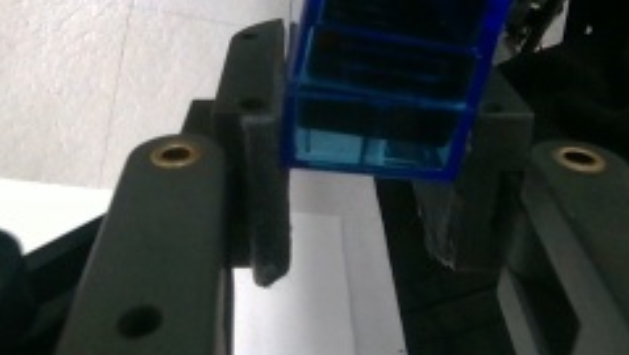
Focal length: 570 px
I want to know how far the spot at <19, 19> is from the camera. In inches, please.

Approximately 9.1 in.

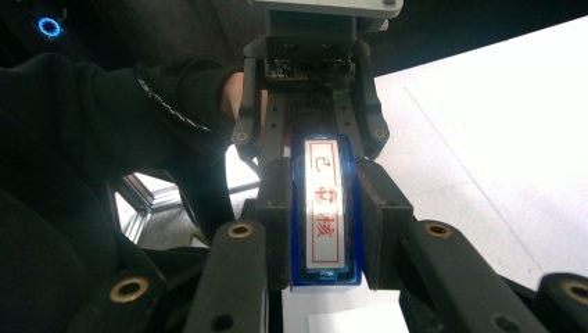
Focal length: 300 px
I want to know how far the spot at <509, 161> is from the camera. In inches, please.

Approximately 11.7 in.

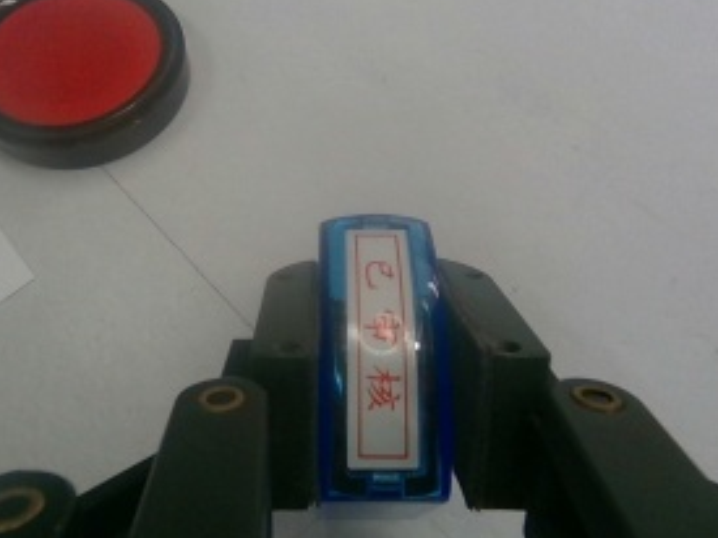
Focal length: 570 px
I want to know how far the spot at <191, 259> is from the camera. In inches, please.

Approximately 6.2 in.

